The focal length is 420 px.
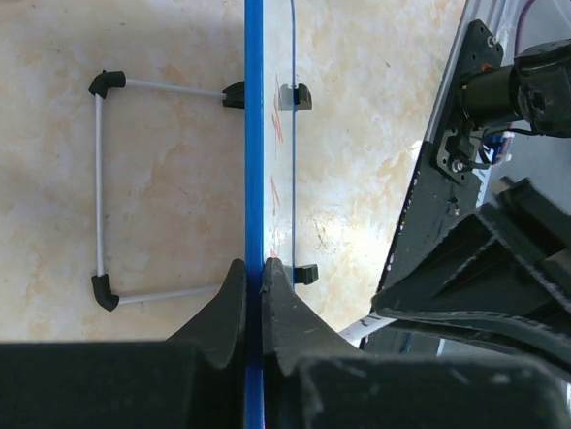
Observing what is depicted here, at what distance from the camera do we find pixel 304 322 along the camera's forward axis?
9.0 centimetres

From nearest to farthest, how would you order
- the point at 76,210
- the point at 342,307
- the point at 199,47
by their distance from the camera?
1. the point at 76,210
2. the point at 199,47
3. the point at 342,307

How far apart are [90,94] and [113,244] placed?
10.1 cm

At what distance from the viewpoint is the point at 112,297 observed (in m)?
0.277

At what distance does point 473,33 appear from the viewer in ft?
1.699

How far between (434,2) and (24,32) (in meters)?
0.429

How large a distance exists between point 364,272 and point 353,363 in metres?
0.403

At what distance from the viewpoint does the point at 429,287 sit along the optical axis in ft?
0.779

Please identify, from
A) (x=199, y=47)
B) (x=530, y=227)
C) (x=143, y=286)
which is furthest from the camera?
(x=199, y=47)

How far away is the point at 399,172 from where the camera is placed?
1.499 ft

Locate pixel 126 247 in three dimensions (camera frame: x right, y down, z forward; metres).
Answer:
(-0.111, 0.023, 0.284)

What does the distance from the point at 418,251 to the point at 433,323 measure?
25.4cm

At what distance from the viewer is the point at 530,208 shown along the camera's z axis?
0.204 meters

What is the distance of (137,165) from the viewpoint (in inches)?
11.34

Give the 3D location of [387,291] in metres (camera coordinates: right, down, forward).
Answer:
(0.060, 0.046, 0.254)

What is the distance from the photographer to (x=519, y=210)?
8.35 inches

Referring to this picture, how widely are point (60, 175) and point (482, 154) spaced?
48.3 centimetres

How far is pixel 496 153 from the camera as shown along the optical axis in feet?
1.836

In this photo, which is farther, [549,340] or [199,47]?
[199,47]

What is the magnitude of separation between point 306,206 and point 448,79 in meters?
0.257

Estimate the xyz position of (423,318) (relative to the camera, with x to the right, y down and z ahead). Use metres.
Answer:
(0.074, 0.057, 0.232)

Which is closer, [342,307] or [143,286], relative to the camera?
[143,286]

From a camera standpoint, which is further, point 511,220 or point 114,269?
point 114,269
